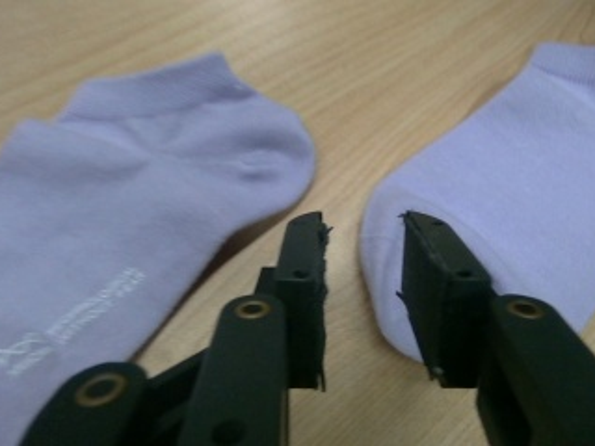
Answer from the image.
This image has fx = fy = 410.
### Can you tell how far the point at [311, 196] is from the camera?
about 15.0 centimeters

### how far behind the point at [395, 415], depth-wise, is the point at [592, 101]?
about 4.8 centimeters

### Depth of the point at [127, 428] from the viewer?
about 5.2 centimeters

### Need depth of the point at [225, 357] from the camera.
about 6.0 centimeters

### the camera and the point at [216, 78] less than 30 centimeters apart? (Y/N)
Y

